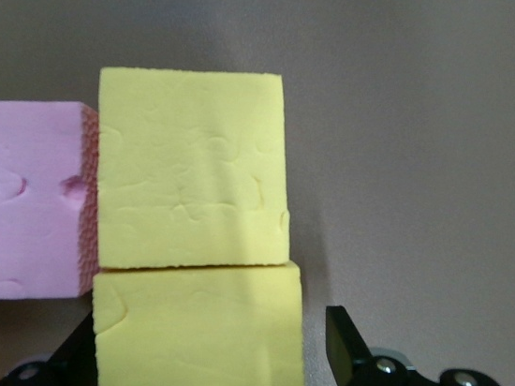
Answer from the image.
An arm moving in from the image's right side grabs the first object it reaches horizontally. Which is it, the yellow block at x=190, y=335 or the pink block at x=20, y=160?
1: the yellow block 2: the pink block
1: the yellow block
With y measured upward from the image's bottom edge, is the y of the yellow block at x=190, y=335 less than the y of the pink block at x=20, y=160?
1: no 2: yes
2: yes
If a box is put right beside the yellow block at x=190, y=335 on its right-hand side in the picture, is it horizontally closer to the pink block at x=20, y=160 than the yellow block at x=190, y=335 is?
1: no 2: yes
1: no
